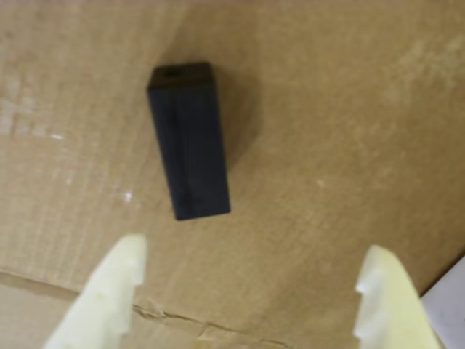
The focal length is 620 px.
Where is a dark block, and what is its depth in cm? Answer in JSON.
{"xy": [182, 91], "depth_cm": 12.8}
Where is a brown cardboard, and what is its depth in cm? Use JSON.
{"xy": [341, 96], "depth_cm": 15.7}
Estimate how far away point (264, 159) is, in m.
0.166
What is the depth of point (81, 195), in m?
0.169
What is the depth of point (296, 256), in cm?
18.8
